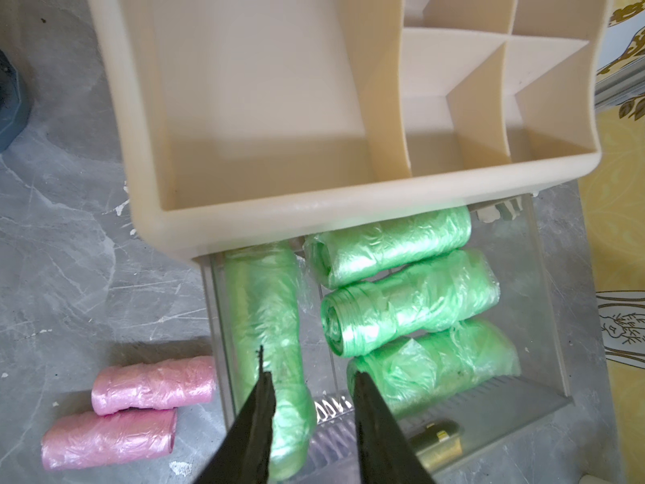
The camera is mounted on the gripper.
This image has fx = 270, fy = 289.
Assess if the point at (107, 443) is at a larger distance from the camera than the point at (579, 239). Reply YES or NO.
NO
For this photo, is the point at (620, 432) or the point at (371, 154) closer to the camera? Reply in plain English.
Out of the point at (620, 432) and the point at (371, 154), closest to the camera is the point at (371, 154).
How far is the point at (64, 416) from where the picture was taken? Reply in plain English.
In camera coordinates, the point at (64, 416) has a depth of 24.7 cm.
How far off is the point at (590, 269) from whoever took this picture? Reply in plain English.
The point at (590, 269) sits 52.1 cm from the camera.
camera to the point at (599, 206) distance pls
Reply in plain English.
The scene depth at the point at (599, 206) is 55.7 cm.
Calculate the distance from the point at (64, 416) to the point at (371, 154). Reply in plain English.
As the crow flies, the point at (64, 416) to the point at (371, 154) is 34.8 cm.
